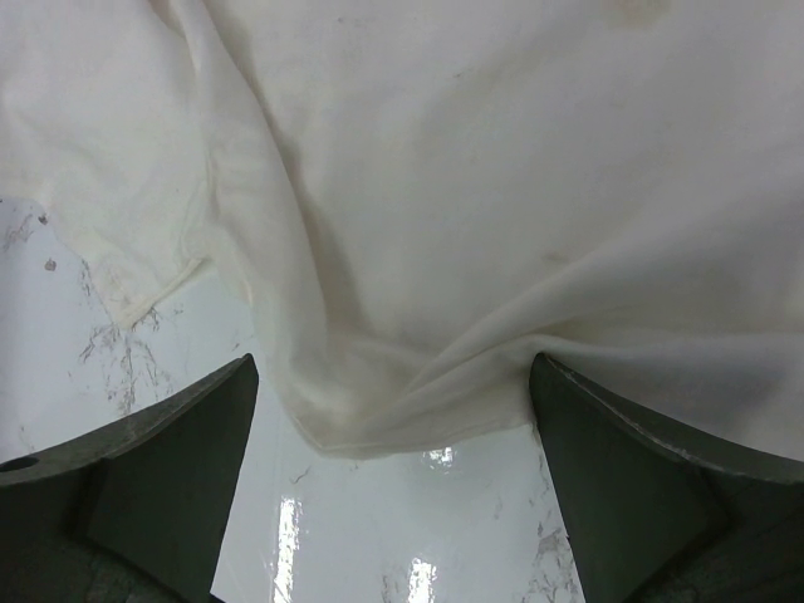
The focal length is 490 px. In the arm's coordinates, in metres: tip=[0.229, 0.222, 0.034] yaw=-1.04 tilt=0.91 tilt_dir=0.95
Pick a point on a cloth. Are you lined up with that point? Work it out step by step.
Cloth: at (442, 191)
Where the gripper would land if lowered straight down: (419, 361)
Error right in the picture ≈ 0.008 m
Error up in the picture ≈ 0.055 m
Picture right, in the arm's axes = (cos(yaw), sin(yaw)) = (cos(-1.04), sin(-1.04)) = (0.506, -0.862)
Picture up, in the arm's axes = (-sin(yaw), cos(yaw)) = (0.862, 0.506)
Move = error right * picture right + error up * picture up = 0.008 * (0.506, -0.862) + 0.055 * (0.862, 0.506) = (0.051, 0.021) m
Goal = tip + move = (0.229, 0.222) + (0.051, 0.021) = (0.280, 0.243) m
Distance to move = sqrt(0.051^2 + 0.021^2) = 0.055 m
Lined up (within 0.02 m)? 0.055 >= 0.02, so no
